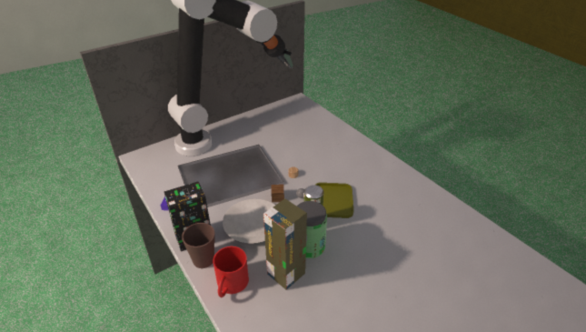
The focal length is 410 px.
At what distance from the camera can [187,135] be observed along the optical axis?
1.432 meters

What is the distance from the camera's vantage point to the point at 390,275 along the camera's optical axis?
3.495ft

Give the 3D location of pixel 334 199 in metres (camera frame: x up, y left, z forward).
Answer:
(-0.104, -0.128, 1.280)

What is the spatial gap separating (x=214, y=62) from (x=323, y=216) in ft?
2.535

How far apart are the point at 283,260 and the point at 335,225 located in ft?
0.926

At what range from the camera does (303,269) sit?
1.050 metres

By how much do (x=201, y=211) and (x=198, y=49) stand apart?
0.532 metres

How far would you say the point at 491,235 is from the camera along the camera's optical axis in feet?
3.849

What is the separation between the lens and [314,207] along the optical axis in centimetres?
105.9

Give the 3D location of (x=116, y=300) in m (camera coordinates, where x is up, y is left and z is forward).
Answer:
(-0.589, 0.771, 1.772)

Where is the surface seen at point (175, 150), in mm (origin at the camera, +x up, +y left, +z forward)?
(56, 429, 1486)

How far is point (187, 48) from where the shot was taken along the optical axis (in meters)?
1.265

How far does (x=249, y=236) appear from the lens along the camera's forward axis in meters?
1.156

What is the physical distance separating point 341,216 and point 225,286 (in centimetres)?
40.3

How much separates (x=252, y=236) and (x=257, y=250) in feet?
0.159

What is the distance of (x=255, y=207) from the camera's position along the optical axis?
124.2cm

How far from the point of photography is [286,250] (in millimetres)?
937

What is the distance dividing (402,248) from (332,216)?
21.7 cm
